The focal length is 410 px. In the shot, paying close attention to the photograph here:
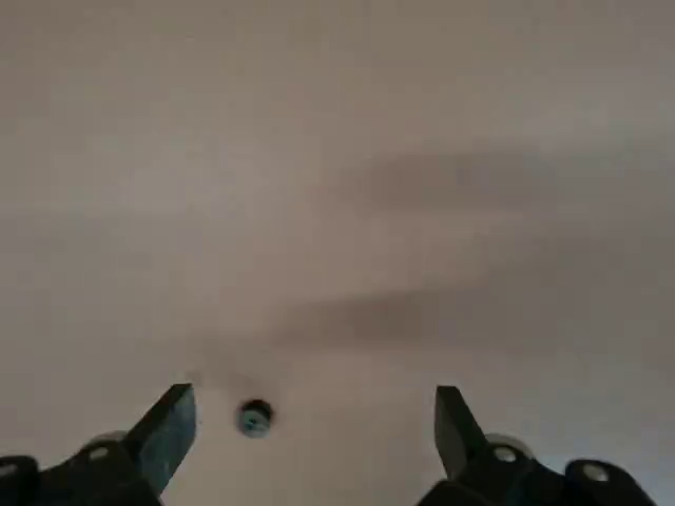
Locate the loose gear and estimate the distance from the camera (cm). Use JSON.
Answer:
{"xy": [252, 419], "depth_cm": 25.7}

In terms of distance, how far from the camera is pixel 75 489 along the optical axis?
3.36 inches

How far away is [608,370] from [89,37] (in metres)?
0.37

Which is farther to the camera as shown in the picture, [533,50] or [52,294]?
[52,294]

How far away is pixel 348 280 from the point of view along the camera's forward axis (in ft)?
0.82

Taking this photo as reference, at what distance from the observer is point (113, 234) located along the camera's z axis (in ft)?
0.82

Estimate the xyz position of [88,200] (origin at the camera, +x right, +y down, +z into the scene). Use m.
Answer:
(-0.154, -0.036, 0.249)

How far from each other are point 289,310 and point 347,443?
0.10 metres

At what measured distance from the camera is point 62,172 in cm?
24.7

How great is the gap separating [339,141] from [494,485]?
19.4cm

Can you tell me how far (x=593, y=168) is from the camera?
235 millimetres

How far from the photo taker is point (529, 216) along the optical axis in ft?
0.79

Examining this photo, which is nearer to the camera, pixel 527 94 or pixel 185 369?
pixel 527 94

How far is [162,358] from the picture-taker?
0.26 m

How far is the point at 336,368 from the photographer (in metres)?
0.26

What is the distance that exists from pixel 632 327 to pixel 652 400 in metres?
0.05

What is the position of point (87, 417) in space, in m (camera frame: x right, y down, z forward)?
(-0.169, 0.107, 0.272)
